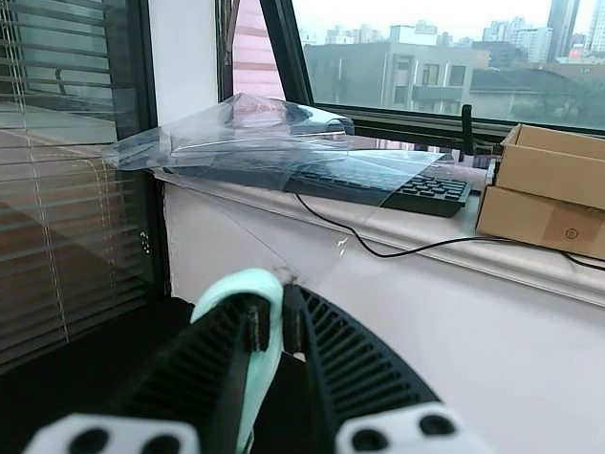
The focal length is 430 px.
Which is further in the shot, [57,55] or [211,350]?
[57,55]

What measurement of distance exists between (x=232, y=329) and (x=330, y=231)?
0.406 metres

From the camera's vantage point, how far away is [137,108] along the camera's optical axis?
0.690 metres

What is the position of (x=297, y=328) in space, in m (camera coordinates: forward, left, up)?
(0.126, 0.001, -0.030)

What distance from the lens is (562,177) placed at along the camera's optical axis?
367 mm

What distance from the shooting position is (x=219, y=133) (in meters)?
0.643

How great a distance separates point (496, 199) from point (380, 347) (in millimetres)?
340

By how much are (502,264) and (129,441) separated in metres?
0.395

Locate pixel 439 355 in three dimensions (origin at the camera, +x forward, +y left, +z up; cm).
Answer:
(50.6, -16.1, -15.1)

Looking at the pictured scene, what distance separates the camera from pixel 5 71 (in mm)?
560

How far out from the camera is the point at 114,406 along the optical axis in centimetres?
8.5

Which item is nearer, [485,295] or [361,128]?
[485,295]

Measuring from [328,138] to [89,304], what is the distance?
485mm

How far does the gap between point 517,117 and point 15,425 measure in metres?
0.878

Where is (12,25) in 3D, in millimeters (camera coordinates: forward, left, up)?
(552, 369, 257)

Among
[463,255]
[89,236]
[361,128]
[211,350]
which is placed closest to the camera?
[211,350]

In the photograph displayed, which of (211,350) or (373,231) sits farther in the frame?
(373,231)

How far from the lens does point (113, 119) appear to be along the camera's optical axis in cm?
68.8

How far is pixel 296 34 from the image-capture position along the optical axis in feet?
2.808

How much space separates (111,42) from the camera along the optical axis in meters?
0.655

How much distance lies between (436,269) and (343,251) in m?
0.116

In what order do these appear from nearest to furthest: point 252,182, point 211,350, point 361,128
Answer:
1. point 211,350
2. point 252,182
3. point 361,128

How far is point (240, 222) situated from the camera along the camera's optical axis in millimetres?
637
